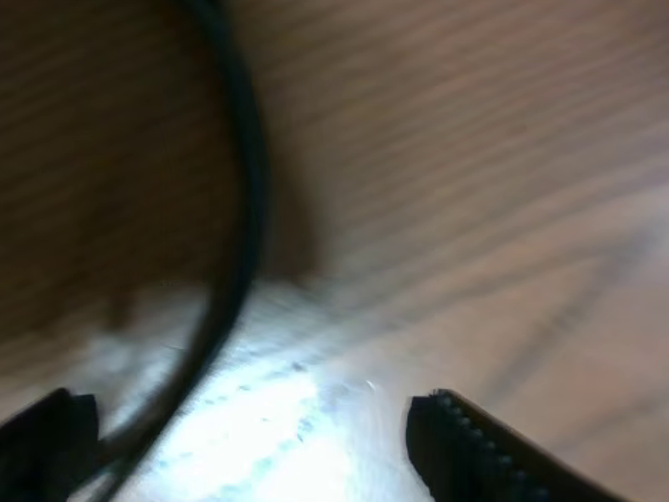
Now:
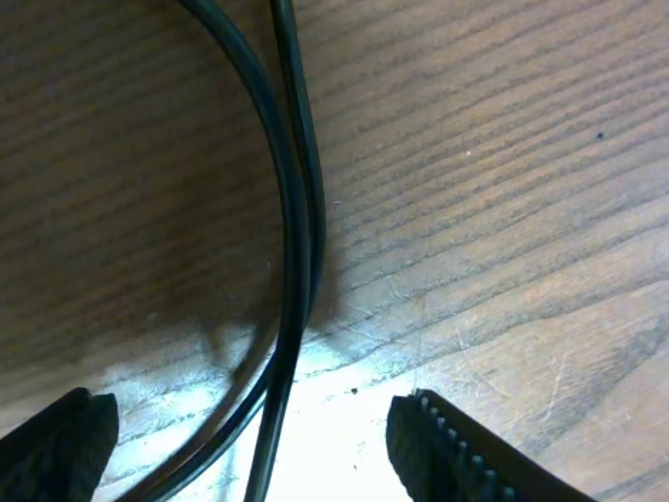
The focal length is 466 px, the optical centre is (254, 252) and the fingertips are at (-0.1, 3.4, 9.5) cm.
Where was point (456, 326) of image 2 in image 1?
[396, 307]
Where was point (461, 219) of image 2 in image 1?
[402, 205]
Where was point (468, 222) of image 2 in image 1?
[408, 207]
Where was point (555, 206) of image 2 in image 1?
[487, 193]
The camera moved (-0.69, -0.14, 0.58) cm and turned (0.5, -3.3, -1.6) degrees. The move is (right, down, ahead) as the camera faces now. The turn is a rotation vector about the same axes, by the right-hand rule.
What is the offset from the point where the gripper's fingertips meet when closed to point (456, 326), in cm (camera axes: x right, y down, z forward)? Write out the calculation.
In image 1: (396, 307)
Lens distortion: small
Without the rotation = (396, 307) rotated by (-0.5, 3.3, 1.6) degrees = (424, 317)
Shift in x = 424 - 456 = -32 px
Pixels from centre = 424 - 254 = 170 px
Depth = (focal length × move right - pixels from centre × move ahead) / shift = (466 × (-0.69) - 170 × 0.58) / (-32) = (-321.54 - 98.6) / (-32) = -420.14 / (-32) = 13.1 cm
Right of the camera = (x - centre x) × depth / focal length = (456 - 254) × 13.1 / 466 = 5.7 cm
Down from the camera = (y - centre y) × depth / focal length = (326 - 252) × 13.1 / 466 = 2.1 cm
Offset = (right, down, depth) - fingertips = (5.7, 2.1, 13.1) - (-0.1, 3.4, 9.5) = (5.8, -1.3, 3.6) cm
Would closing now pinch that exact spot? no
